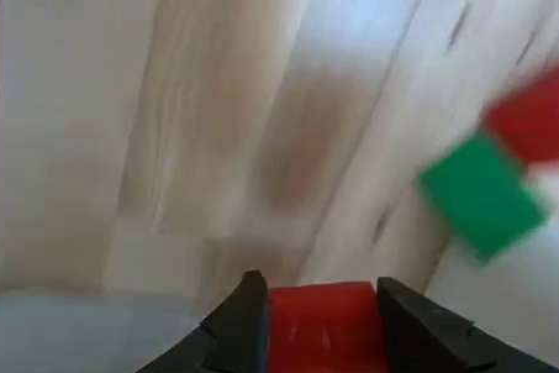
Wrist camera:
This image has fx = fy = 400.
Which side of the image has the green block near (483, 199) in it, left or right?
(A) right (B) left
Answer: (A) right
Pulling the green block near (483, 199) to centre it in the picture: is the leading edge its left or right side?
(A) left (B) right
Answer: (A) left
